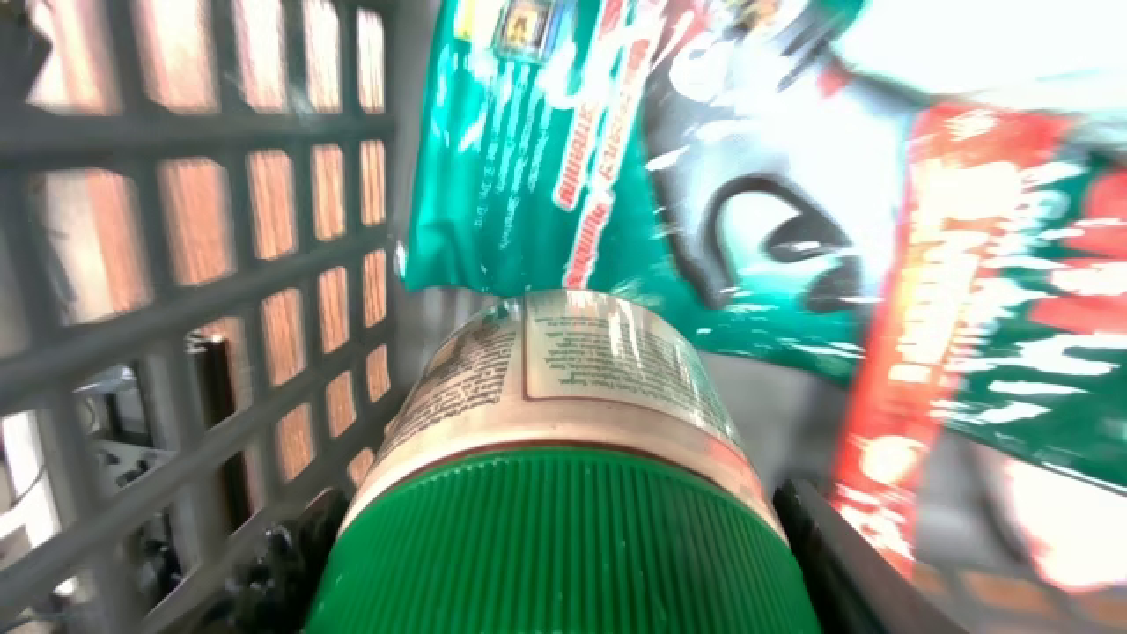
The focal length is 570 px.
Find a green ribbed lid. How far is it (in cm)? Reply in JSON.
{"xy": [546, 538], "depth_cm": 6.1}
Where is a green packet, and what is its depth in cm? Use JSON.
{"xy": [662, 155], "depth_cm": 17.1}
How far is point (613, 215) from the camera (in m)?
0.18
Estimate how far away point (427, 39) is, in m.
0.18
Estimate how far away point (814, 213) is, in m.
0.17
